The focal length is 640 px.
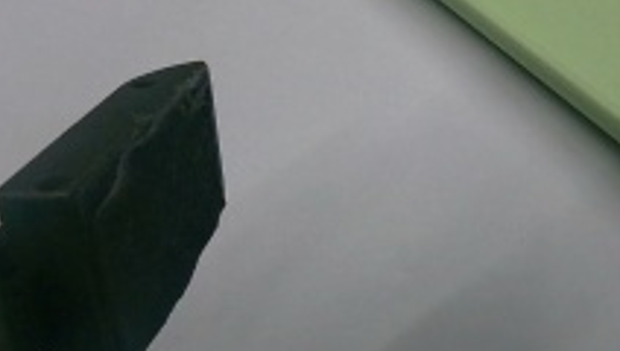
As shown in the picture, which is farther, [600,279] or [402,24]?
[402,24]

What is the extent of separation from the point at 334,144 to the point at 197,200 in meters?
0.07

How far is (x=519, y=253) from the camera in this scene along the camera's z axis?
5.31 inches

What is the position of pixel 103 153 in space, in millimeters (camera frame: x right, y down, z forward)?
(-23, -3, 79)

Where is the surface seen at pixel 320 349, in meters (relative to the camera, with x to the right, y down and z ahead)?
(0.003, 0.036, 0.135)

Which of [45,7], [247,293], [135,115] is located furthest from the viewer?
[45,7]

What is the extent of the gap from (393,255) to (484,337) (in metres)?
0.03

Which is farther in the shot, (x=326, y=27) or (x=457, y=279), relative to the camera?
(x=326, y=27)

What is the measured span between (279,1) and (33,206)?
13.8 cm

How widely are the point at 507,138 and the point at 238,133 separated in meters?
0.07

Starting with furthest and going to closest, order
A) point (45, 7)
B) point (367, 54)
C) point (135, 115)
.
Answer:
1. point (45, 7)
2. point (367, 54)
3. point (135, 115)

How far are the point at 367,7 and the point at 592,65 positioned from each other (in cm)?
6.9

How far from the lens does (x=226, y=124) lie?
17.4 centimetres

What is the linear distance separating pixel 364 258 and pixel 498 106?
0.05 meters

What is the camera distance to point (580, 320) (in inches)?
4.88

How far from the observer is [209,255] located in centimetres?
15.3

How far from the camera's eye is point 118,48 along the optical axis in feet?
0.66

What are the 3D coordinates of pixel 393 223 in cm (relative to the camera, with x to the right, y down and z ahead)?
(1.9, 1.1, 14.6)

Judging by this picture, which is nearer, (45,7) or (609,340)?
(609,340)

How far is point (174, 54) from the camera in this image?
0.19 meters

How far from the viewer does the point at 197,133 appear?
0.10 m

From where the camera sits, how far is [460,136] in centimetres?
15.5

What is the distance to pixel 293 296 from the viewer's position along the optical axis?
14.2cm
